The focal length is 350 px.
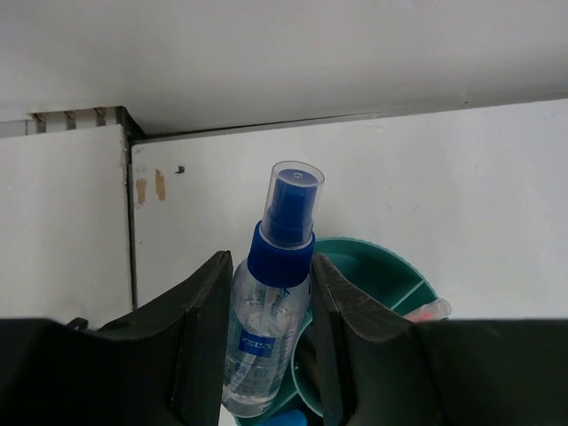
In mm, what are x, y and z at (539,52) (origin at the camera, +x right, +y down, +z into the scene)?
(247, -161, 336)

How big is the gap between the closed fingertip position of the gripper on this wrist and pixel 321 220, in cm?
18.6

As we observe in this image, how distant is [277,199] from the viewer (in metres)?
0.119

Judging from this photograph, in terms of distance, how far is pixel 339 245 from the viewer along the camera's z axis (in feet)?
0.837

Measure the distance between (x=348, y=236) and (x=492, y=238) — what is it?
0.138 metres

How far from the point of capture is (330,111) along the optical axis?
39.1cm

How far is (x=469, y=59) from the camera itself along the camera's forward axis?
1.084ft

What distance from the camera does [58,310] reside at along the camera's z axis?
0.308 metres

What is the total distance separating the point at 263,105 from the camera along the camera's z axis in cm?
36.6

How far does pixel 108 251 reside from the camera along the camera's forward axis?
0.319 metres

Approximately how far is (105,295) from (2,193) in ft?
0.472

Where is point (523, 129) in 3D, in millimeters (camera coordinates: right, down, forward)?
(243, -91, 353)

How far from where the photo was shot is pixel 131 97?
331mm

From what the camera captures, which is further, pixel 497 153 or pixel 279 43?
pixel 497 153

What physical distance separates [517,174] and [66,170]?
44.4cm

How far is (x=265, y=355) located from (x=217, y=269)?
0.049m

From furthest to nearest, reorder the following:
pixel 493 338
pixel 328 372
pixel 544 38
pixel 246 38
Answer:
pixel 544 38 > pixel 246 38 > pixel 328 372 > pixel 493 338

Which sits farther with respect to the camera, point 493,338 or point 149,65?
point 149,65

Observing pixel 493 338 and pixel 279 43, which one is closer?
pixel 493 338

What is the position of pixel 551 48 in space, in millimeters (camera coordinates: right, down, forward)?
(256, -164, 332)

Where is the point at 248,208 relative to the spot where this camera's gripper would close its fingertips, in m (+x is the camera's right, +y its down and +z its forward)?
(-0.030, -0.026, 0.183)

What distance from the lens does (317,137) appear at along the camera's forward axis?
348mm

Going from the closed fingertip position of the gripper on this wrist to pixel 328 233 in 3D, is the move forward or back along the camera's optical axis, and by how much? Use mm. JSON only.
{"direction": "forward", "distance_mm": 178}

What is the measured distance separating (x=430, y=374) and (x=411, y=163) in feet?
1.099

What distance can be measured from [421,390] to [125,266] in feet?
1.061

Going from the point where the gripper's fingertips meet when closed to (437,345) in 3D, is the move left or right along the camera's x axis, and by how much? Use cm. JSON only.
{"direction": "right", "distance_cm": 2.0}

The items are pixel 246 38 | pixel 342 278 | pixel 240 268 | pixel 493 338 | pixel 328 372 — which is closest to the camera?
pixel 493 338
